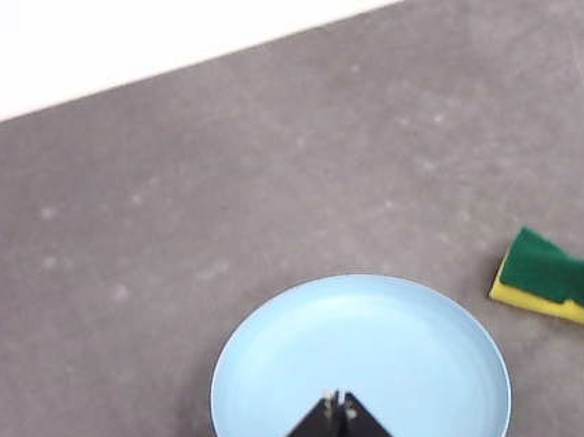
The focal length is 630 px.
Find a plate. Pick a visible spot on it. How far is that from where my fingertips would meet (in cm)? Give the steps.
Where the fingertips would meet: at (338, 414), depth ≈ 13.3 cm
Plate: at (381, 338), depth ≈ 47.5 cm
Forward = object depth - fingertip depth = 47.5 - 13.3 = 34.2 cm
Right of the fingertips ≈ 3.2 cm
Down from the fingertips ≈ 1.2 cm
Straight-line distance = √(forward² + right² + down²) = √(34.2² + 3.2² + 1.2²) = 34.4 cm
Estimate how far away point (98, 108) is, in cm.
73.8
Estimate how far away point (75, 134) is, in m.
0.701
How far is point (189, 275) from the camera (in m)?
0.538
